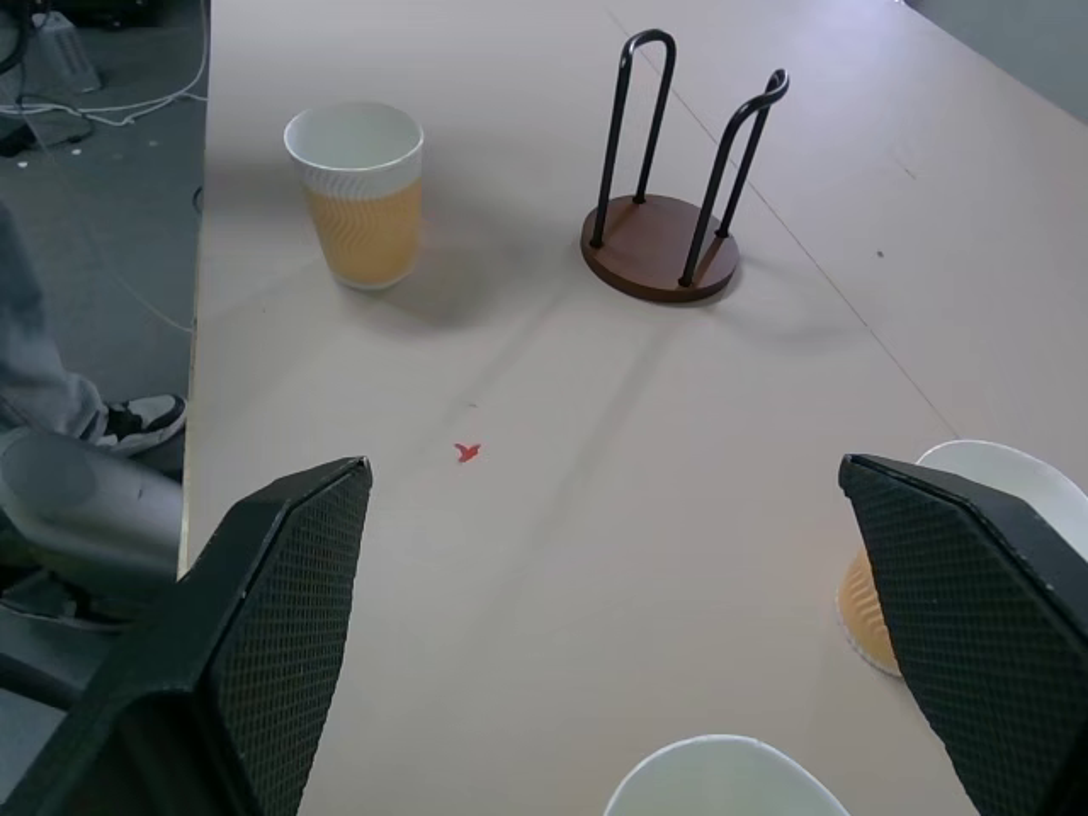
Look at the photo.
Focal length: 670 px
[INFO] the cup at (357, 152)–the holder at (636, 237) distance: 18 centimetres.
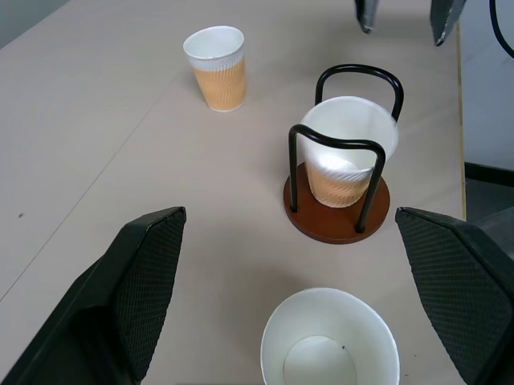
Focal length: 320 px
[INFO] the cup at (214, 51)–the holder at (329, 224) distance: 26 centimetres.
